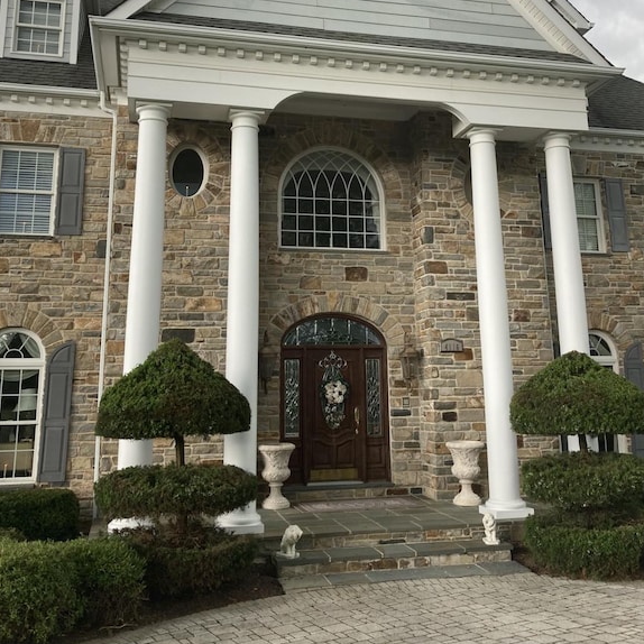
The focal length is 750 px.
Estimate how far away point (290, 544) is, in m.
8.453
